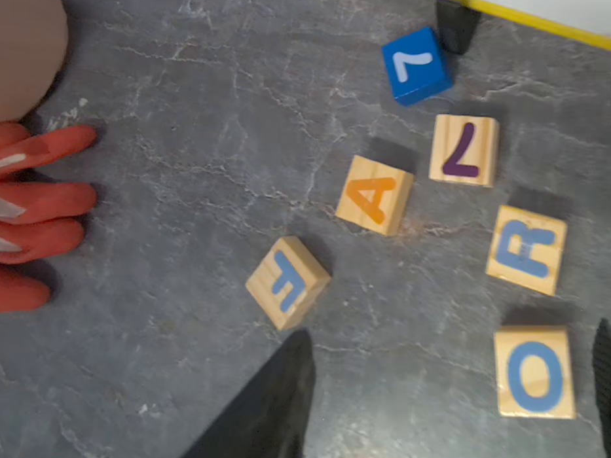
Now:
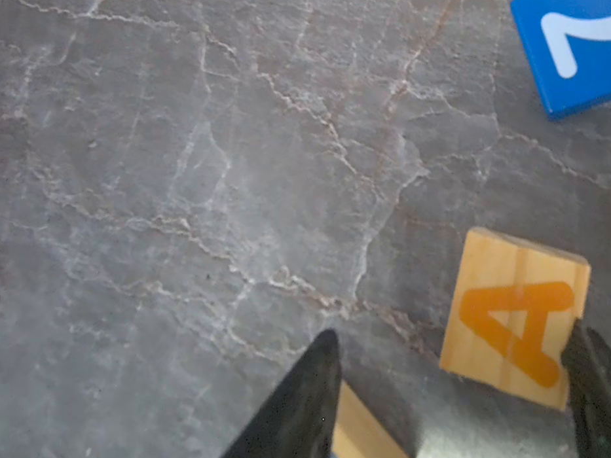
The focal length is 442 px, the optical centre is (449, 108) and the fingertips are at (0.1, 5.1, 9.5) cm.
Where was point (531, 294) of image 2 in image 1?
[377, 182]
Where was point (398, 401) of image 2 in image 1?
[325, 248]
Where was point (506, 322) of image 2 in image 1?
[365, 195]
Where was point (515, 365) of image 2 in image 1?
[367, 214]
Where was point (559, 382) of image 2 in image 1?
[384, 221]
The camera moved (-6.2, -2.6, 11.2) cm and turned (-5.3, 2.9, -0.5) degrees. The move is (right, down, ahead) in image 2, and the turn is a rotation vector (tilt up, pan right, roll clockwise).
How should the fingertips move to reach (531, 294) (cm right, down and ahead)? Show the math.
In image 1: (377, 182)
Lens distortion: small
Corrected for the turn = (377, 182) rotated by (5.3, -2.9, 0.5) degrees = (354, 140)
Disparity in x = 354 - 531 = -177 px
Pixels from centre = 354 - 449 = -95 px
Depth = (focal length × move right - pixels from centre × move ahead) / disparity = (442 × (-6.2) - (-95) × 11.2) / (-177) = (-2740.4 - (-1064)) / (-177) = -1676.4 / (-177) = 9.5 cm
Right of the camera ≈ 1.8 cm
Down from the camera ≈ 3.7 cm
Offset = (right, down, depth) - fingertips = (1.8, 3.7, 9.5) - (0.1, 5.1, 9.5) = (1.7, -1.4, 0.0) cm
Would closing now pinch that exact spot? maybe
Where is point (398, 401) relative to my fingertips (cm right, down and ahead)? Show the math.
In image 1: (325, 248)
Lens distortion: small
Corrected for the turn = (325, 248) rotated by (5.3, -2.9, 0.5) degrees = (303, 205)
Disparity in y = 205 - 401 = -196 px
Pixels from centre = 205 - 108 = 97 px
Depth = (focal length × move down - pixels from centre × move ahead) / disparity = (442 × (-2.6) - 97 × 11.2) / (-196) = (-1149.2 - 1086.4) / (-196) = -2235.6 / (-196) = 11.4 cm
Right of the camera ≈ -1.3 cm
Down from the camera ≈ 7.1 cm
Offset = (right, down, depth) - fingertips = (-1.3, 7.1, 11.4) - (0.1, 5.1, 9.5) = (-1.4, 2.0, 1.9) cm
Would closing now pinch that exact spot? no
